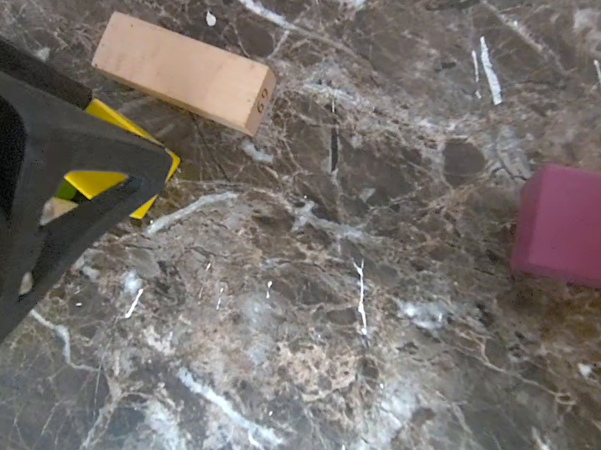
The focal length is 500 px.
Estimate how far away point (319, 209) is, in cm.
19.6
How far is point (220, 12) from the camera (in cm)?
21.8
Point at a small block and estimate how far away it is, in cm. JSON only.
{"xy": [582, 209], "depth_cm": 15.0}
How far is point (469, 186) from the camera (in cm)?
18.7
